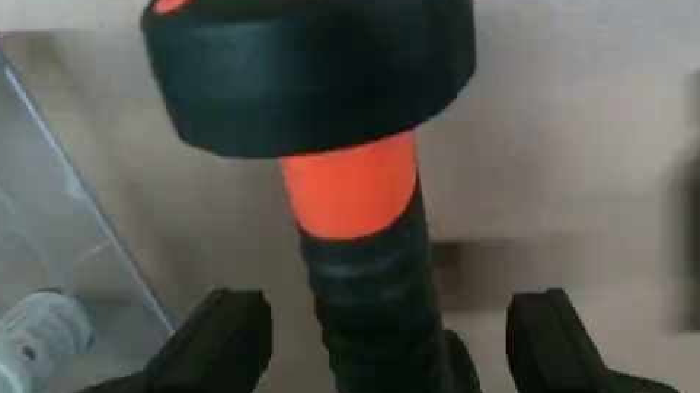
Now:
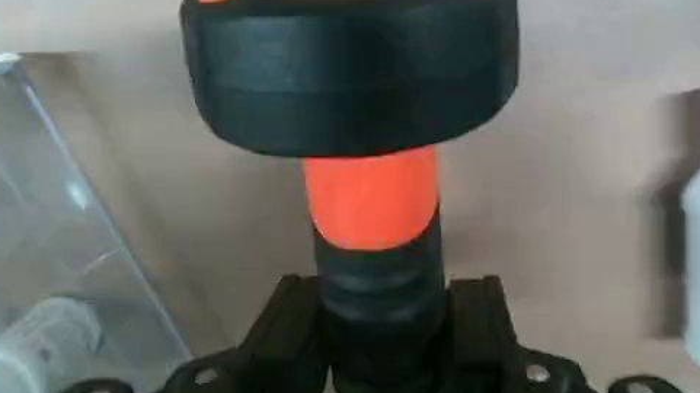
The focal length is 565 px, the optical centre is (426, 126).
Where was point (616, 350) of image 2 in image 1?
[637, 344]
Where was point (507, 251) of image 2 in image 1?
[521, 240]
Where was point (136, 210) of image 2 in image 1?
[125, 199]
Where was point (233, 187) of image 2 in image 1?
[228, 174]
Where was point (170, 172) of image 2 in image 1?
[161, 159]
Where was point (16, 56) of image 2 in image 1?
out of view
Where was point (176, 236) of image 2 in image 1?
[169, 227]
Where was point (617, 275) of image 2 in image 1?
[639, 265]
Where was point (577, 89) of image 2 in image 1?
[596, 65]
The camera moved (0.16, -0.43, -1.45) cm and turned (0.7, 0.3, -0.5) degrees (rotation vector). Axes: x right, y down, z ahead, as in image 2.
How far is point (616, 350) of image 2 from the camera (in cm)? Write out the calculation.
In image 1: (637, 344)
Lens distortion: small
Without the rotation = (637, 344) rotated by (-0.7, -0.3, 0.5) degrees = (633, 353)
Disparity in x = 633 - 616 = 17 px
Pixels from centre = 633 - 426 = 207 px
Depth = (focal length · move right - pixels from centre · move ahead) / disparity = (565 · 0.16 - 207 · (-1.45)) / 17 = (90.4 - (-300.15)) / 17 = 390.55 / 17 = 23.0 cm
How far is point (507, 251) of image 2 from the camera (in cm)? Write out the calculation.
In image 1: (521, 240)
Lens distortion: small
Without the rotation = (521, 240) rotated by (-0.7, -0.3, 0.5) degrees = (517, 248)
Disparity in x = 517 - 507 = 10 px
Pixels from centre = 517 - 426 = 91 px
Depth = (focal length · move right - pixels from centre · move ahead) / disparity = (565 · 0.16 - 91 · (-1.45)) / 10 = (90.4 - (-131.95)) / 10 = 222.35 / 10 = 22.2 cm
